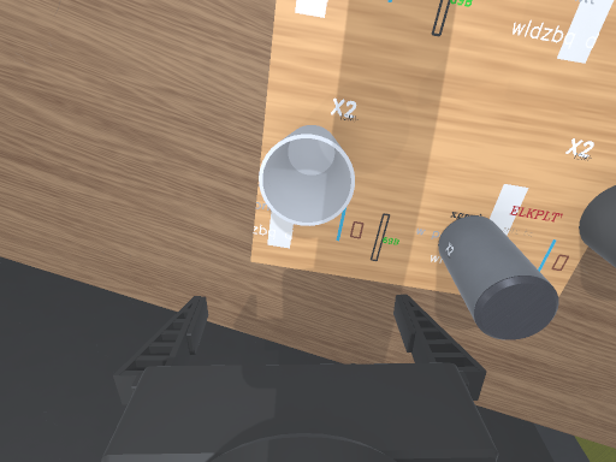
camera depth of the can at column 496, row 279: 29.7 cm
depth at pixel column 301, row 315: 47.0 cm
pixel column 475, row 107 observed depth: 34.7 cm
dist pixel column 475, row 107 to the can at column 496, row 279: 16.2 cm
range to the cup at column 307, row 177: 37.5 cm
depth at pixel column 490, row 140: 35.9 cm
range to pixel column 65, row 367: 65.7 cm
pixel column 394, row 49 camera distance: 32.8 cm
